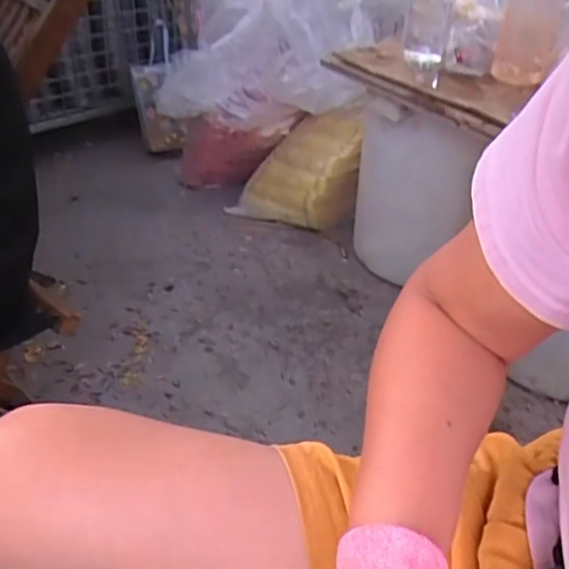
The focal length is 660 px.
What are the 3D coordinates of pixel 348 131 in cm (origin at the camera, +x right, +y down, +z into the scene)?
(14.0, -33.7, 145.8)

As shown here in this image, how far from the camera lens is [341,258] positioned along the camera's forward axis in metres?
1.510

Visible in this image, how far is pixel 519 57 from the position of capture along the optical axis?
1143 mm

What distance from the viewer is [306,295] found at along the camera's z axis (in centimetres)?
138.4

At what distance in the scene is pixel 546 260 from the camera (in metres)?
0.289

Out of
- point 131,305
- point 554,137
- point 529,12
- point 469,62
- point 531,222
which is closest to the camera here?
point 554,137

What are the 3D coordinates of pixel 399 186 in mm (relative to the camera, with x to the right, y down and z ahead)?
(226, -193, 1299)

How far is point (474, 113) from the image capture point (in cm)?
104.5

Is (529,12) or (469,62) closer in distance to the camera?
(529,12)

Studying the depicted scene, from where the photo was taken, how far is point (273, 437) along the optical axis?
1.150 metres

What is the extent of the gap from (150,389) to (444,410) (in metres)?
0.902

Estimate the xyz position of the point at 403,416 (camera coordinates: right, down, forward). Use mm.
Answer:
(61, 68, 342)

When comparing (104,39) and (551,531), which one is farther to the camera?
(104,39)

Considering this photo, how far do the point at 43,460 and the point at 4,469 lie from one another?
21 millimetres

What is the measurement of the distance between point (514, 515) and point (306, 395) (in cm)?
82.1

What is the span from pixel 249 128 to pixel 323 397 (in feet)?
2.178

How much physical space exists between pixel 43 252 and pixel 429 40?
887mm

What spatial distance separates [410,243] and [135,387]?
24.25 inches

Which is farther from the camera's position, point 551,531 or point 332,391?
point 332,391

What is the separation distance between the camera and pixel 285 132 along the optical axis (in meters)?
1.544

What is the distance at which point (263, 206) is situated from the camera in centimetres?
155.5

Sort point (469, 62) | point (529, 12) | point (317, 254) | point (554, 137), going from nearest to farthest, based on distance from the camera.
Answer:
point (554, 137)
point (529, 12)
point (469, 62)
point (317, 254)

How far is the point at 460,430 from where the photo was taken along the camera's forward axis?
1.120 ft
